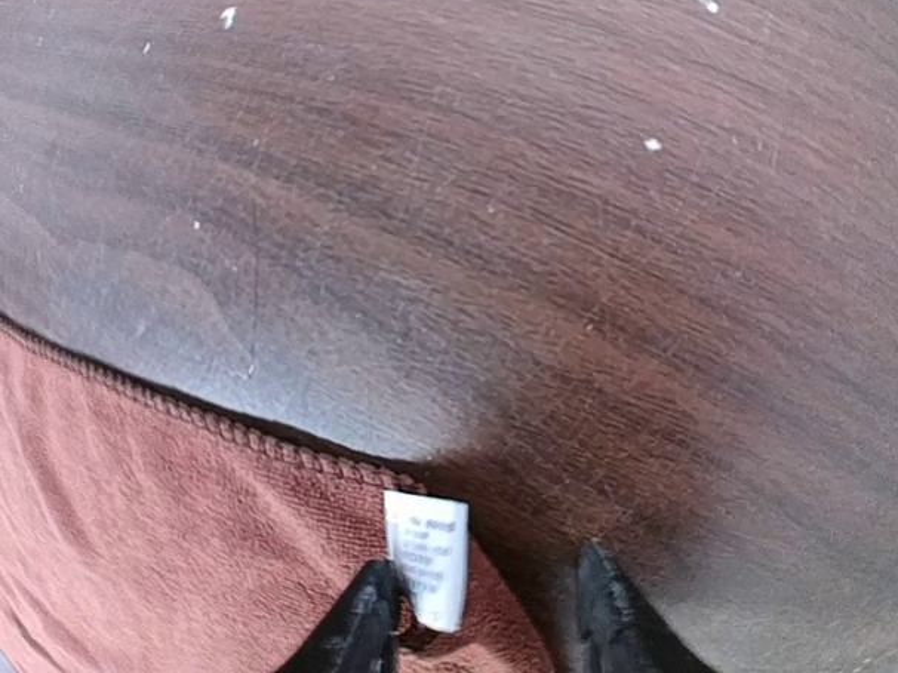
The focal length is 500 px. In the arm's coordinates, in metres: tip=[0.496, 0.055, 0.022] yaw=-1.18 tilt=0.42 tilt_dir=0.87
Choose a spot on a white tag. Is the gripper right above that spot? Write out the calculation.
White tag: at (426, 528)
Going straight down, the gripper lands at: (491, 579)
Offset right in the picture: about -0.012 m
Offset up in the picture: about 0.013 m
Picture right, in the arm's axes = (cos(yaw), sin(yaw)) = (cos(-1.18), sin(-1.18)) = (0.381, -0.925)
Picture up, in the arm's axes = (-sin(yaw), cos(yaw)) = (0.925, 0.381)
Move = offset right * picture right + offset up * picture up = -0.012 * (0.381, -0.925) + 0.013 * (0.925, 0.381) = (0.007, 0.016) m
New position = tip + move = (0.496, 0.055) + (0.007, 0.016) = (0.503, 0.071) m
Length of the move = sqrt(0.007^2 + 0.016^2) = 0.017 m
Lined up (within 0.02 m)? 0.017 < 0.02, so yes
